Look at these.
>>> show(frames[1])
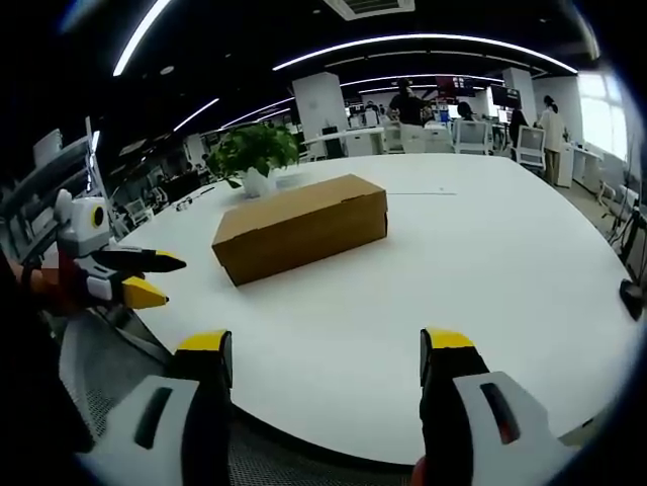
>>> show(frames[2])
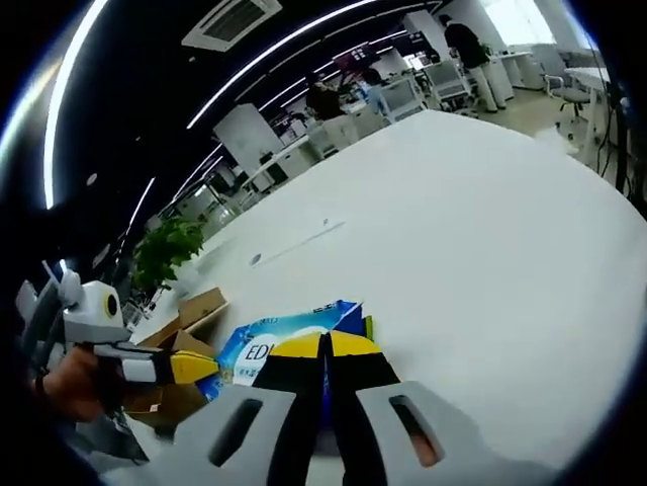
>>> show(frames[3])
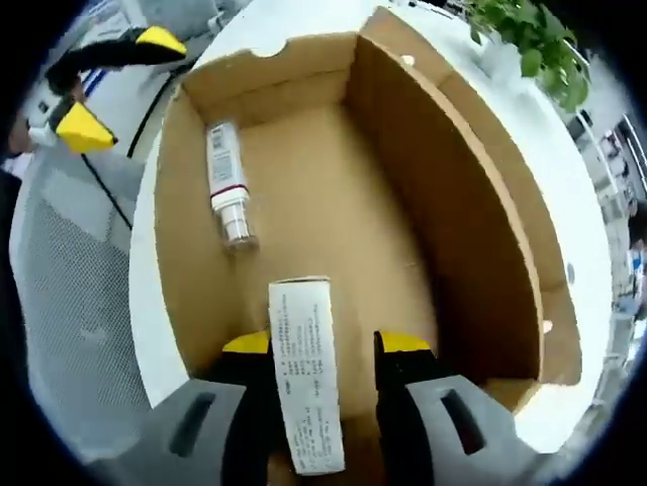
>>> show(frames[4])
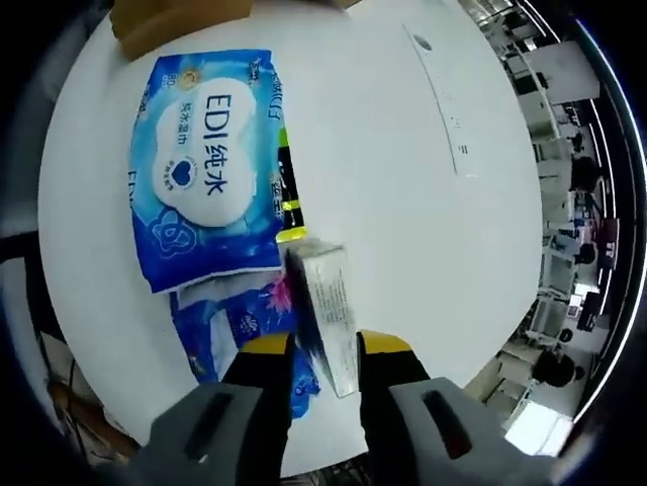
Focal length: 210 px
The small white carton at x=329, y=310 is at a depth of 0.124 m.
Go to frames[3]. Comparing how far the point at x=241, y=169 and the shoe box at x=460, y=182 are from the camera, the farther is the point at x=241, y=169.
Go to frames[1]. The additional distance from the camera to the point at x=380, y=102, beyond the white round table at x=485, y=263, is 4.761 m.
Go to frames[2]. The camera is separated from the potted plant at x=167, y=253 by 0.619 m.
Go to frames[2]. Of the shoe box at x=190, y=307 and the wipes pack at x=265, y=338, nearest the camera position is the wipes pack.
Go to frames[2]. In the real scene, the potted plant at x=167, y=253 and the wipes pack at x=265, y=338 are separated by 0.675 m, point to point.
